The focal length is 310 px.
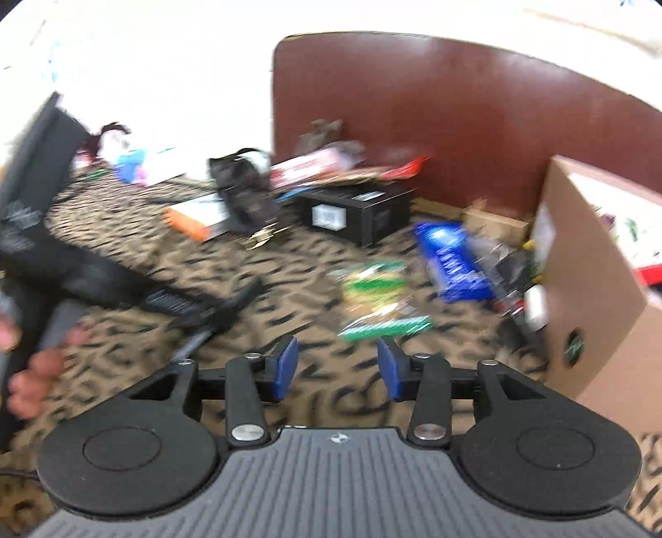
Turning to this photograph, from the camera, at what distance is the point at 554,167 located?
264 mm

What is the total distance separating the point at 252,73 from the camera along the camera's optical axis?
16.31 inches

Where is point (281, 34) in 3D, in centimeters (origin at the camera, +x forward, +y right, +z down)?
(36.4, -8.7, -35.7)

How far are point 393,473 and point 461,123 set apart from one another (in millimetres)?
382

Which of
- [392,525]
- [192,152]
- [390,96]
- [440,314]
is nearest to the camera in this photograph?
[392,525]

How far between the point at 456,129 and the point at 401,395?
13.63 inches

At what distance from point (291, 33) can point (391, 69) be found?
0.562ft

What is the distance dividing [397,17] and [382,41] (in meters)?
0.046

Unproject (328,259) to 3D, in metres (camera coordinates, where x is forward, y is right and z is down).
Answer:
(0.312, -0.010, -0.011)

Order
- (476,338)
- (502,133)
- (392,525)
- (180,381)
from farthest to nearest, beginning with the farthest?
1. (502,133)
2. (476,338)
3. (180,381)
4. (392,525)

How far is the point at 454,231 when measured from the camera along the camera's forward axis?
1.060ft

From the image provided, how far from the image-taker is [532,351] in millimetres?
210

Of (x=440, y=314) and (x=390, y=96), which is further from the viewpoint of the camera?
(x=390, y=96)

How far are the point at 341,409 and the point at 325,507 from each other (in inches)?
5.80

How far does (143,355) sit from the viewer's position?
0.199 m

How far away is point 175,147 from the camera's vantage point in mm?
540

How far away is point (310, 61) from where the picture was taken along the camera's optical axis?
36.4 cm

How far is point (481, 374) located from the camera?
3.22 inches

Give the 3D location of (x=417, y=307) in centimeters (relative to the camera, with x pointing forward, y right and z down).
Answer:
(25.6, 6.7, 3.2)

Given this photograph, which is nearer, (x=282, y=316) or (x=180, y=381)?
(x=180, y=381)

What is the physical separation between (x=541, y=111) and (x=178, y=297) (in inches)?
15.73

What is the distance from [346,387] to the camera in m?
0.191

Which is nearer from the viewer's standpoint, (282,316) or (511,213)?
(282,316)
